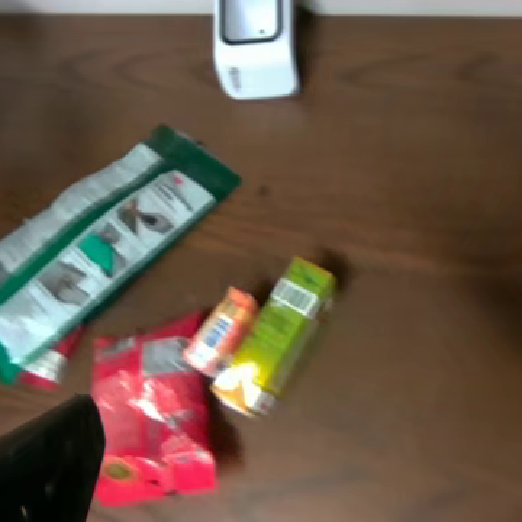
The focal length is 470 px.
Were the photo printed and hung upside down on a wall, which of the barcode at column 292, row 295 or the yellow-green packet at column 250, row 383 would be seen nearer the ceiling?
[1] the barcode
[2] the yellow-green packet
2
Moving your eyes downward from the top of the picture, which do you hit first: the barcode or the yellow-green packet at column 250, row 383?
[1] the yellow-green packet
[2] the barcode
2
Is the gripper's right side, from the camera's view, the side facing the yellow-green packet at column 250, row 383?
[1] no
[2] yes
1
